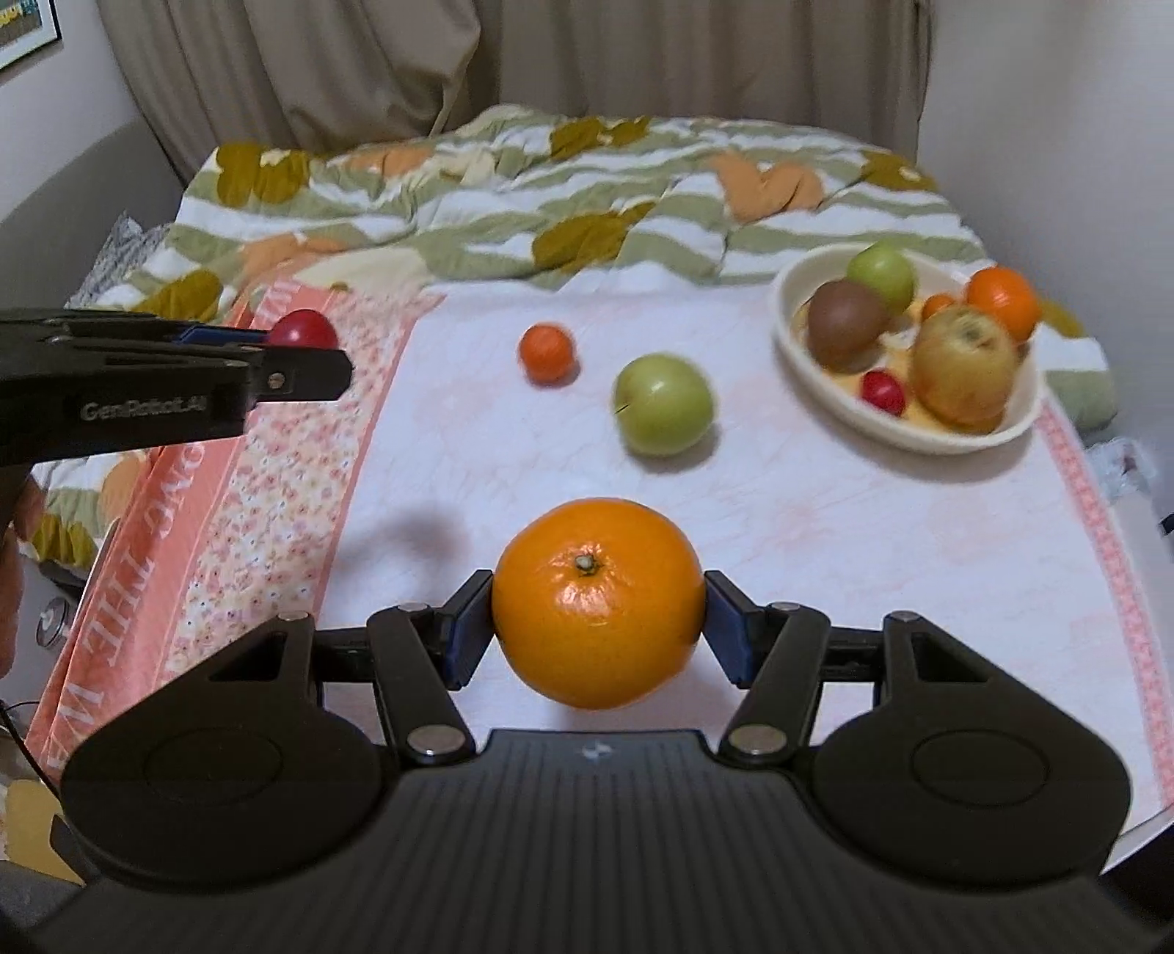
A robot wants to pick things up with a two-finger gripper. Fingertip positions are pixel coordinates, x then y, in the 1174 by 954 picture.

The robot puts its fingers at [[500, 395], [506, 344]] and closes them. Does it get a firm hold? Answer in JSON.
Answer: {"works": false, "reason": "misses"}

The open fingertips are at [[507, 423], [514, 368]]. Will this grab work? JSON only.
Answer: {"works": false, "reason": "finger_hits_object"}

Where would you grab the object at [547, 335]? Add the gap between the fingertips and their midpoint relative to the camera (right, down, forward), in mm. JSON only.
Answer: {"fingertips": [[513, 366], [586, 363]], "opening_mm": 47, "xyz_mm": [-29, -55, 346]}

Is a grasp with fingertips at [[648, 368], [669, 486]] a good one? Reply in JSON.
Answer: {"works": true}

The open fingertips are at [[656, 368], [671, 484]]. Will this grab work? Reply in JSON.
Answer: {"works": true}

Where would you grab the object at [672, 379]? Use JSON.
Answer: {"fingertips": [[593, 420], [732, 423]]}

